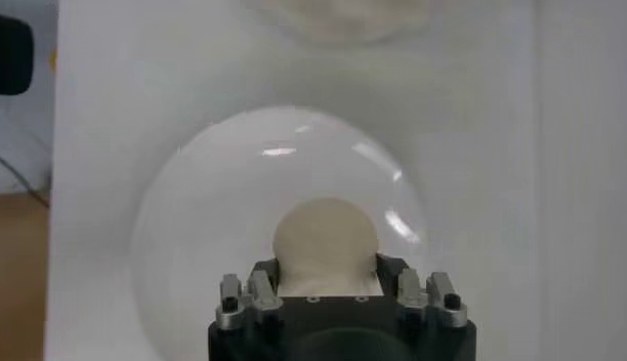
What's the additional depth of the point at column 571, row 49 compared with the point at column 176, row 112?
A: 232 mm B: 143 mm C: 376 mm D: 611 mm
B
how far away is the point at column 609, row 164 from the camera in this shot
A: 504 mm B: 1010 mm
A
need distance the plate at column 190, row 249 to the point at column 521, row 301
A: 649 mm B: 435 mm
B
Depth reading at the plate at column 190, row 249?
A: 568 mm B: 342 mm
B
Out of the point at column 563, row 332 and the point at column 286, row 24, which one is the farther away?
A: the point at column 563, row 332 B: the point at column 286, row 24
A
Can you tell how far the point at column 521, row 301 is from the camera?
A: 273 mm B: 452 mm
B
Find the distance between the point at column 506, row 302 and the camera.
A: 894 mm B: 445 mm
B
